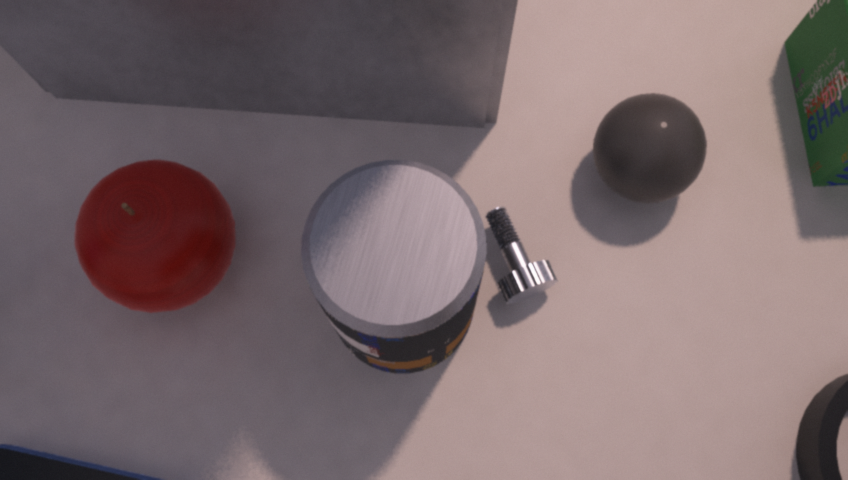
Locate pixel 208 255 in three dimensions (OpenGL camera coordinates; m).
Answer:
(-0.101, -0.007, -0.376)

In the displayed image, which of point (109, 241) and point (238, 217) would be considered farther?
point (238, 217)

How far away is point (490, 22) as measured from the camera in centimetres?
34.8

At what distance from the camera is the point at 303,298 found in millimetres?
421

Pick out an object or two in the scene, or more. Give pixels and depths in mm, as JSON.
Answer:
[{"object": "bolt", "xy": [518, 261], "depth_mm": 405}]

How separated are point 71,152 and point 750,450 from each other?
39.4cm

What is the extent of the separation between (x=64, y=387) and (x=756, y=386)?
1.156ft

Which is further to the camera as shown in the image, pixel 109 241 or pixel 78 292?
pixel 78 292

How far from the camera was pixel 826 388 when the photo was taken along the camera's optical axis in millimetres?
398

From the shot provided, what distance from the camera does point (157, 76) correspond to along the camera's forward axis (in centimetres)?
42.1

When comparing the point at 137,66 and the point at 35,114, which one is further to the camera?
the point at 35,114

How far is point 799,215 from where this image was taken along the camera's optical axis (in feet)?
1.416

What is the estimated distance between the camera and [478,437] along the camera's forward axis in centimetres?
39.9

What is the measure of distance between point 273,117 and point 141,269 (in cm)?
13.0

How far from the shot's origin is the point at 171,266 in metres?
0.365

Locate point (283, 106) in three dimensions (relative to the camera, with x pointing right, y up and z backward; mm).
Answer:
(-78, 74, -443)

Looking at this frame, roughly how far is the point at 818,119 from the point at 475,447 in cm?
25.2

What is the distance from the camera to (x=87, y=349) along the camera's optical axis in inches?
16.30
